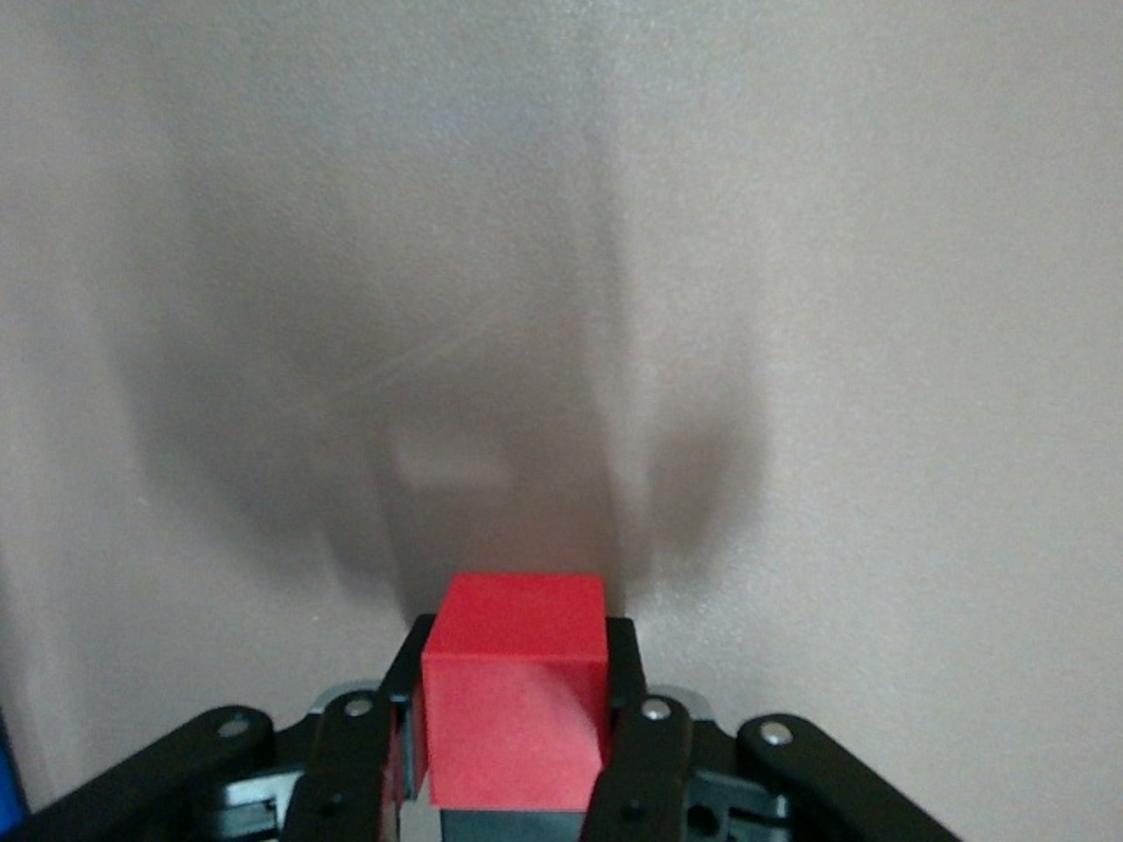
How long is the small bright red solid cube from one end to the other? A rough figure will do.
2 inches

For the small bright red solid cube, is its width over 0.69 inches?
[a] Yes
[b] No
a

